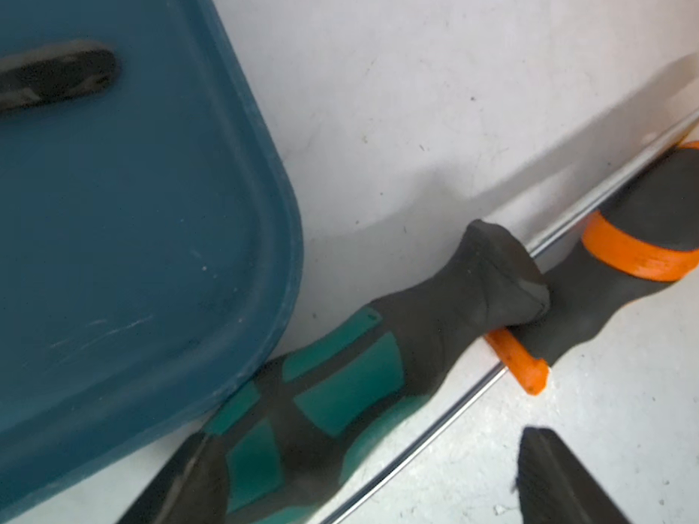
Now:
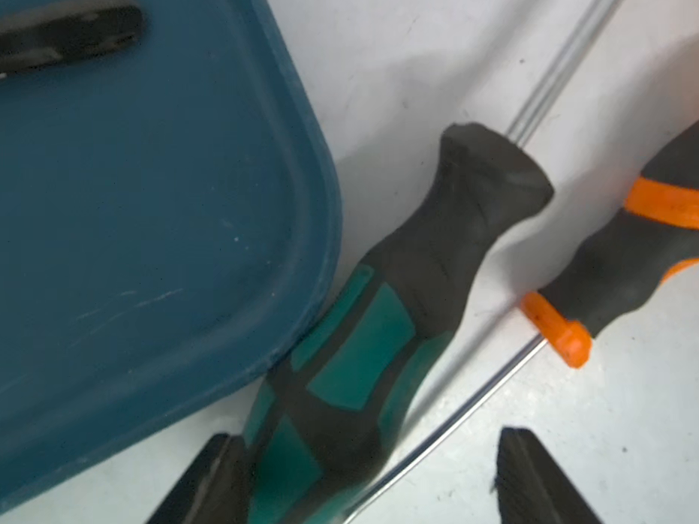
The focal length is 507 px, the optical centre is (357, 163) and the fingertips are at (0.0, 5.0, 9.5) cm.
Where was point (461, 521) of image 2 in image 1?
out of view
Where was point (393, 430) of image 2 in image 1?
[355, 463]
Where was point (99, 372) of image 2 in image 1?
[70, 398]
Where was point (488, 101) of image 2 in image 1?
[441, 136]
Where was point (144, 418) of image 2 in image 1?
[114, 442]
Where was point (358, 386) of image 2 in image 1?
[340, 414]
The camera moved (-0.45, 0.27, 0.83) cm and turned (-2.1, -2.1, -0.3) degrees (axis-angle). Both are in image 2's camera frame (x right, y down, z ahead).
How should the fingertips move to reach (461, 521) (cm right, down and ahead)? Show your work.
Same point in image 1: out of view, so can't triangulate
Estimated depth ~ 13.3 cm
Right of the camera ~ 2.7 cm
Down from the camera ~ 8.8 cm
From the fingertips = (right, down, depth) - fingertips = (2.7, 8.8, 13.3) - (0.0, 5.0, 9.5) = (2.7, 3.8, 3.8) cm
Is that point where the fingertips would close? no
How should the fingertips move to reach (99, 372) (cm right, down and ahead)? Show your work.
Same point in image 1: (70, 398)
Lens distortion: small
Without the rotation = (70, 398) rotated by (2.1, 2.1, 0.3) degrees = (97, 370)
Disparity in x = 97 - 99 = -2 px, too small to triangulate
Estimated depth ~ 10.9 cm
Right of the camera ~ -5.6 cm
Down from the camera ~ 4.2 cm
From the fingertips = (right, down, depth) - fingertips = (-5.6, 4.2, 10.9) - (0.0, 5.0, 9.5) = (-5.6, -0.8, 1.4) cm
Is that point where the fingertips would close? no
